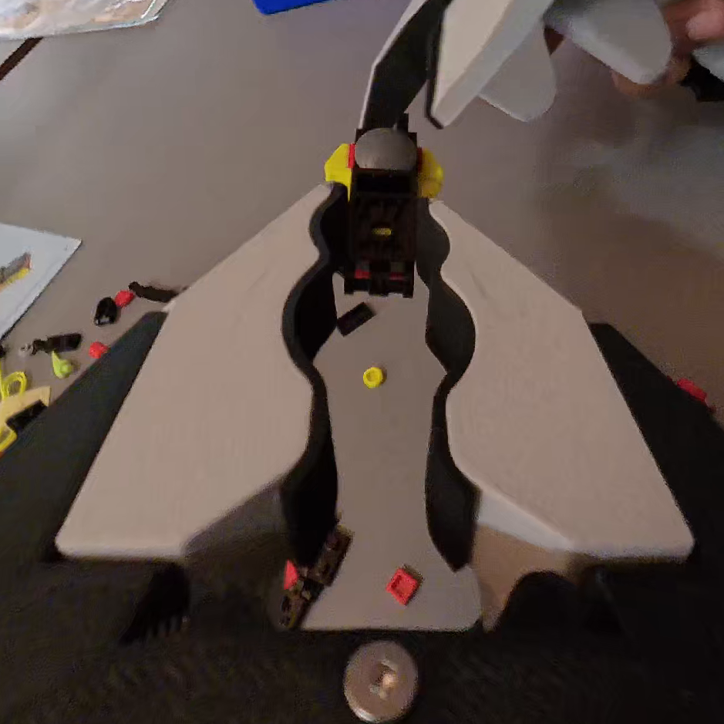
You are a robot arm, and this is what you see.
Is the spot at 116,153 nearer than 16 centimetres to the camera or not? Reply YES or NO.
NO.
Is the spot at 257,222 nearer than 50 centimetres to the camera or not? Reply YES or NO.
YES.
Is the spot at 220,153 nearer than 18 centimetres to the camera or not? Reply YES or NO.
NO.
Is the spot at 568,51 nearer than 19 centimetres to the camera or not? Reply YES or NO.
NO.
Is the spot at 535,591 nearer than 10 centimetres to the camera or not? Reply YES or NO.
YES.
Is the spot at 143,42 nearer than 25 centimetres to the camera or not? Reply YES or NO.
NO.
